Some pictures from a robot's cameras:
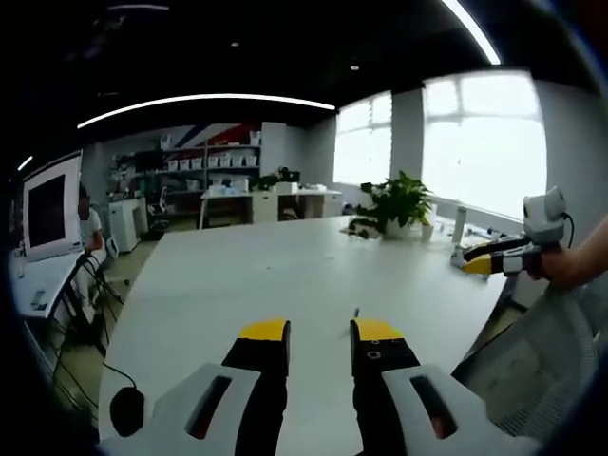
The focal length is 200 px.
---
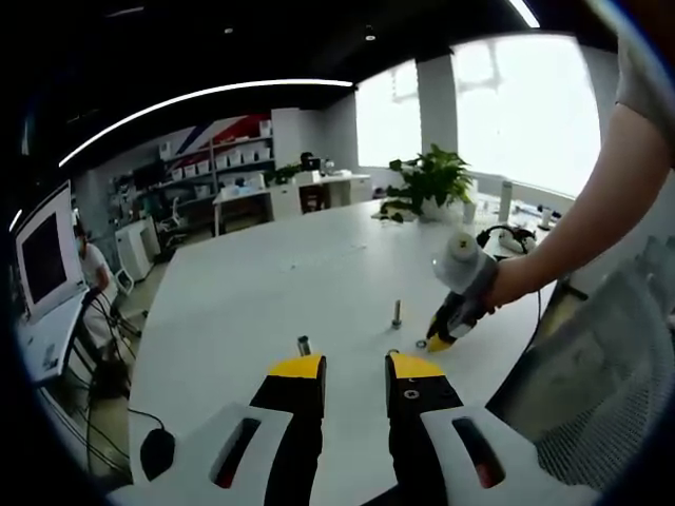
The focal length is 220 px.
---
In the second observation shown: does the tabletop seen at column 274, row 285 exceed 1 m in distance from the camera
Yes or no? No.
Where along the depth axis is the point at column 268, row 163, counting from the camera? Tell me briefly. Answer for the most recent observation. 4.96 m, roughly.
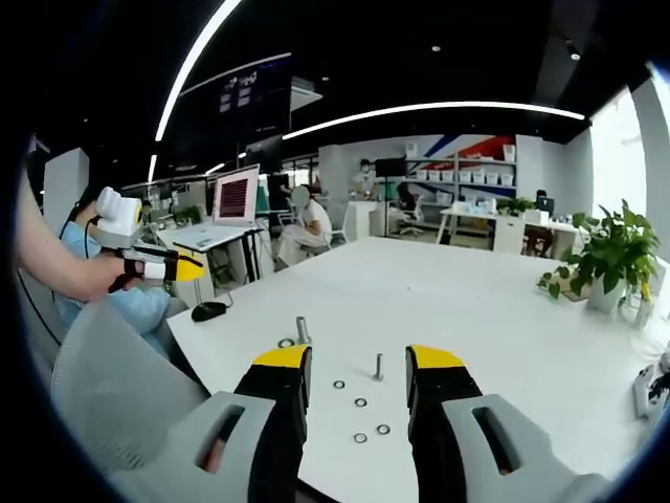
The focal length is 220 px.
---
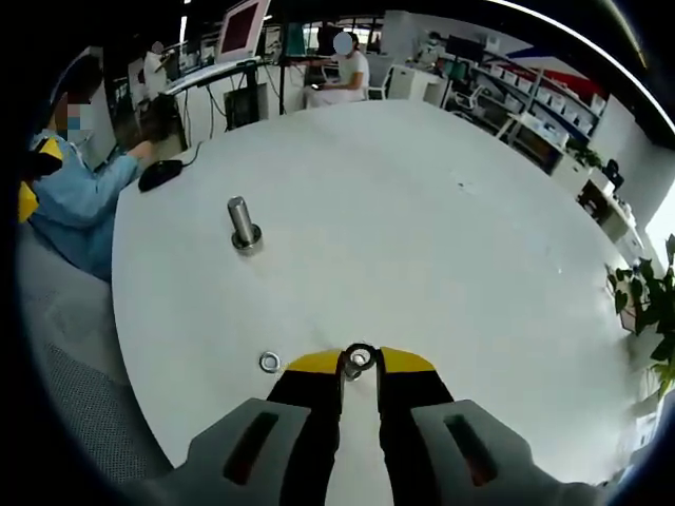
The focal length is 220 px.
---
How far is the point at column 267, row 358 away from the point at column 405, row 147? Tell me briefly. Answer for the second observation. Around 3.72 m, point to point.
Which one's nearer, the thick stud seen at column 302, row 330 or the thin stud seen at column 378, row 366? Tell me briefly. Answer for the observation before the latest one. The nearer one is the thin stud.
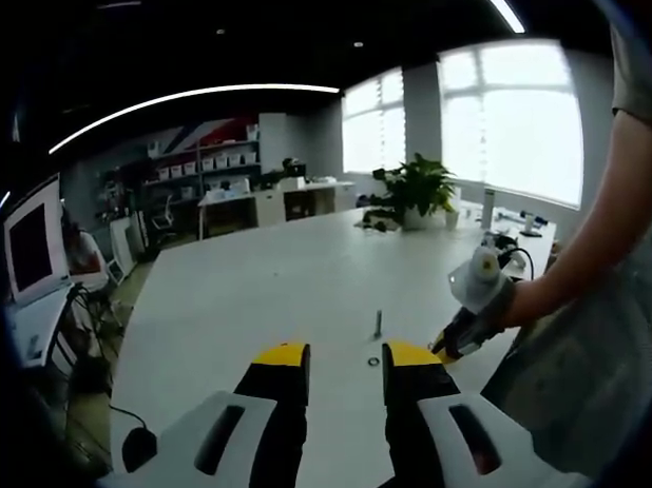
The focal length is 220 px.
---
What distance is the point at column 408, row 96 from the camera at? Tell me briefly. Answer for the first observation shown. It's roughly 2.39 m from the lens.
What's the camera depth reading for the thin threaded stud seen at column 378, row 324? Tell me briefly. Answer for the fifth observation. That's 0.37 m.
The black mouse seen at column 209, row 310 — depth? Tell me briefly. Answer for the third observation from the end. Around 0.50 m.
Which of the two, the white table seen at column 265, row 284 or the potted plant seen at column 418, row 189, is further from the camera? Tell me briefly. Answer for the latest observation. The potted plant, it's more distant.
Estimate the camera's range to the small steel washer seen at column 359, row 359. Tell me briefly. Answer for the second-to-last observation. The small steel washer seen at column 359, row 359 sits about 0.12 m away.
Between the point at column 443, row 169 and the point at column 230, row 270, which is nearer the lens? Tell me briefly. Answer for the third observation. The point at column 230, row 270, it seems.
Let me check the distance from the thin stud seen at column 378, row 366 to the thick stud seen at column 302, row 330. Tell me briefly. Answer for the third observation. Approximately 0.17 m.
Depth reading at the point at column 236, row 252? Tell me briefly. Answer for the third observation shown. 2.18 m.
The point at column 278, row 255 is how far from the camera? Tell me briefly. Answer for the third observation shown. 2.44 m.
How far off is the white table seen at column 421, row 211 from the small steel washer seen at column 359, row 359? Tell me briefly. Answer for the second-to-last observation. Around 0.25 m.
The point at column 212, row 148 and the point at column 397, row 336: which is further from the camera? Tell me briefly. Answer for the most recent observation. Probably the point at column 212, row 148.
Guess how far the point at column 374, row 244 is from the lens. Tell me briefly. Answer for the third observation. Depth: 1.20 m.
